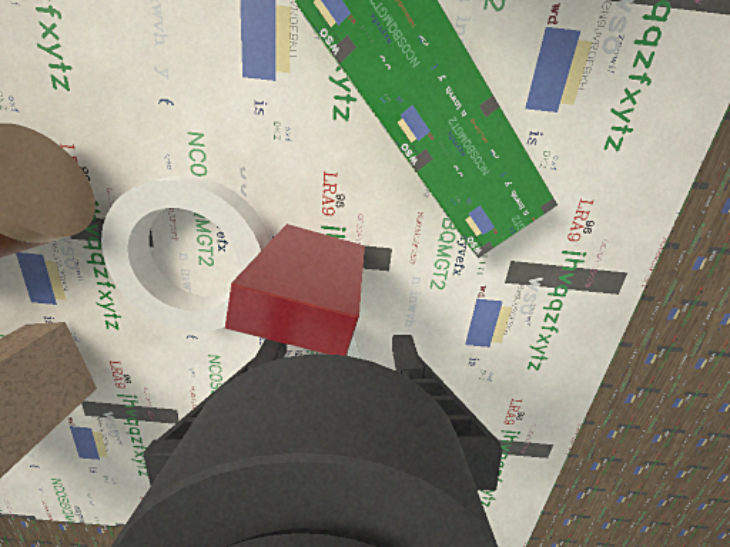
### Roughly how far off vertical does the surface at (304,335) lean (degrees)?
90

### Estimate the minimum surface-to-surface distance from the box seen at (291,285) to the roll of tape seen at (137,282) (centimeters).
0.6

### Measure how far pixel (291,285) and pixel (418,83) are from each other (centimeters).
13.1

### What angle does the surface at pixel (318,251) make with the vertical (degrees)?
0

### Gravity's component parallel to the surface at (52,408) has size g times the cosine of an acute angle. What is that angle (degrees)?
0

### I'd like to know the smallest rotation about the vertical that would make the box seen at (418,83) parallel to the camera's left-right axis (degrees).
51

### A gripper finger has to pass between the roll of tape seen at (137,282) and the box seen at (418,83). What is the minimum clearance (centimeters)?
10.5

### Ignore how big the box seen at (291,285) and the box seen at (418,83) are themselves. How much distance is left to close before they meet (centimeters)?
5.9

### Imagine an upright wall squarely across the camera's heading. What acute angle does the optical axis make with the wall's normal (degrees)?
67

